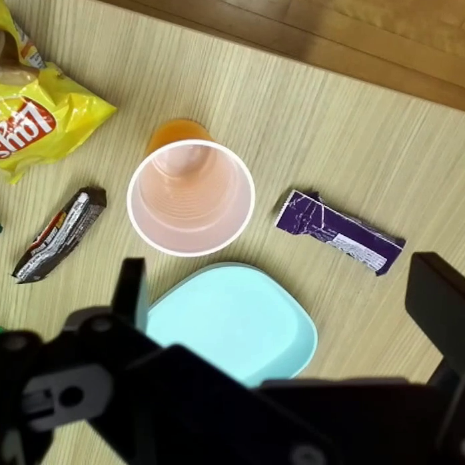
Question: Which way, right or left, is the correct direction to pan the camera to centre the yellow chip bag at (x=12, y=105)?
Answer: left

Question: Suppose something hits the orange cup on the side opposite the purple-wrapped bar at (x=338, y=231). Does the orange cup move left or right in the image?
Answer: right

Question: If the image were cropped to keep only x < width / 2, would the purple-wrapped bar at (x=338, y=231) be cut out?
Answer: yes

Question: If I poke the right side of the dark brown wrapped bar at (x=61, y=235), as seen in the image, does it move closer to the orange cup?
Answer: no

Question: For the dark brown wrapped bar at (x=61, y=235) to come early in a sideways sweep across the picture, which side should the sweep start on, left or right?
Answer: left

